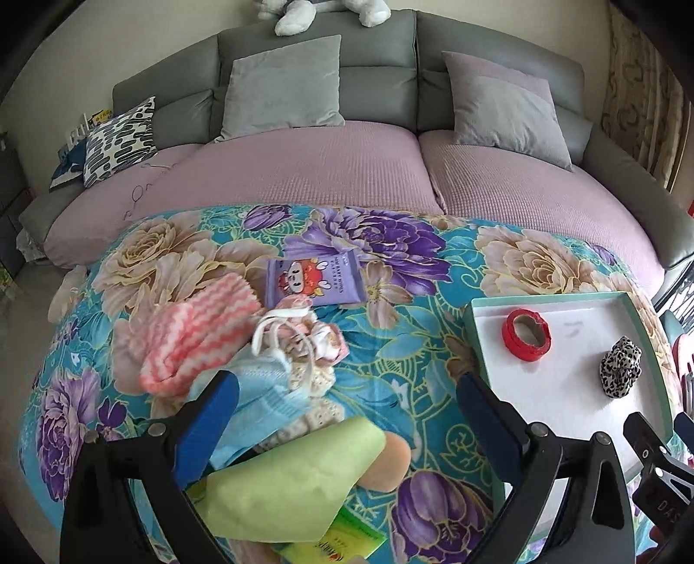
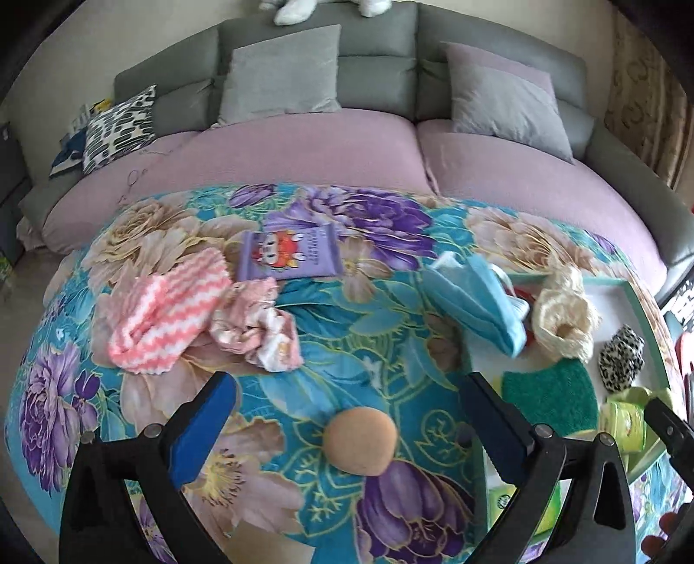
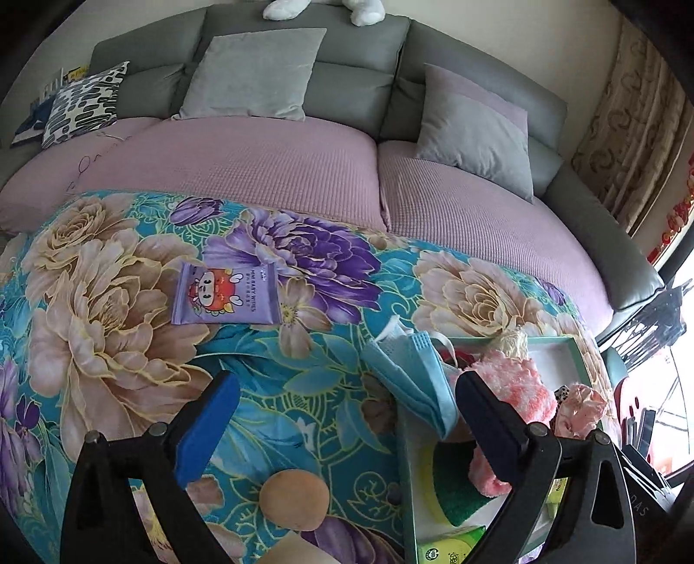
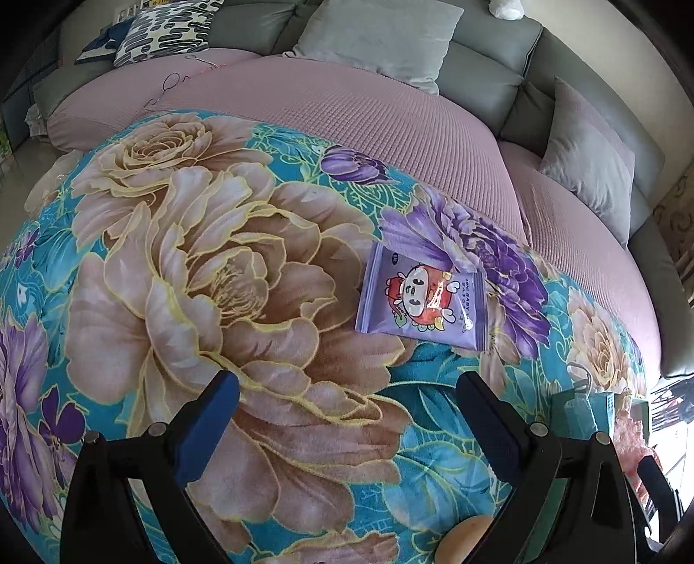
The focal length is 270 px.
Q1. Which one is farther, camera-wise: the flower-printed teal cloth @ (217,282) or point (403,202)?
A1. point (403,202)

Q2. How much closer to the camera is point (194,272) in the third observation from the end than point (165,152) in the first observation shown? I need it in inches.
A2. 19.9

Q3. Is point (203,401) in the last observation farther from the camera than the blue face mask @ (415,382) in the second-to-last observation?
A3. No.

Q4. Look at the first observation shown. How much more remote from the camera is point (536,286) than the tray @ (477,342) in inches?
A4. 2.5

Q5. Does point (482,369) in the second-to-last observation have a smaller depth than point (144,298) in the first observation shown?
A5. Yes.

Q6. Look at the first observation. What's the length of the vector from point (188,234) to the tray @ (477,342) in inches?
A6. 16.4

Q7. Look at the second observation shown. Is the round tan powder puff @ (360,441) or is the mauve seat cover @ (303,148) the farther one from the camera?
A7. mauve seat cover

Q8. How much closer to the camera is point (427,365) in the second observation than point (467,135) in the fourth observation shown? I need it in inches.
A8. 8.1

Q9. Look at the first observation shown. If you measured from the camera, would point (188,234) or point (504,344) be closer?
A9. point (504,344)

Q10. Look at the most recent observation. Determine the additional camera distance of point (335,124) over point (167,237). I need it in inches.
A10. 5.5

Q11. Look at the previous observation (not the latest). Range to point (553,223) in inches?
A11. 24.3

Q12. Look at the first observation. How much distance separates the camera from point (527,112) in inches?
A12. 19.5

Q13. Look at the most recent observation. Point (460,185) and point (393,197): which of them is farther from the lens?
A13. point (460,185)

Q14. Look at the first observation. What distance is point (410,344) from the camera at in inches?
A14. 9.6

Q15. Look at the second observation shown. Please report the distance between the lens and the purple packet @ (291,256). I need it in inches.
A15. 10.0

